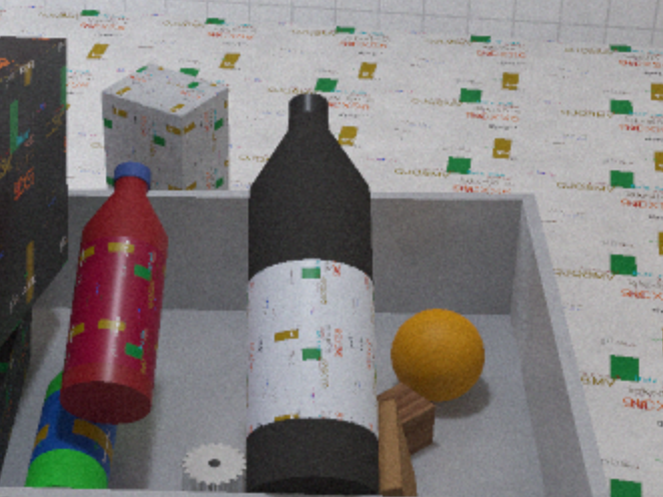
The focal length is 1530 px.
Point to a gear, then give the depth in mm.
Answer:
(215, 469), 1142 mm

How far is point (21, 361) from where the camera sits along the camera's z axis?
4.018 ft

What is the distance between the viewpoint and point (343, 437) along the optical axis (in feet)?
3.234

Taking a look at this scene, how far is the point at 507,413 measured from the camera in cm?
124.9

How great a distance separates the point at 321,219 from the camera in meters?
1.058

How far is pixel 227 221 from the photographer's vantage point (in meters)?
1.312

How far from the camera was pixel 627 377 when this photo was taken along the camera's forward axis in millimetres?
1300

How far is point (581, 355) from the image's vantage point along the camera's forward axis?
1325mm

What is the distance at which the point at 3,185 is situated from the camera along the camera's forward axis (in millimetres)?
1058

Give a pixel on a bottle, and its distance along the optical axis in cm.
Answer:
[117,305], 111.0 cm
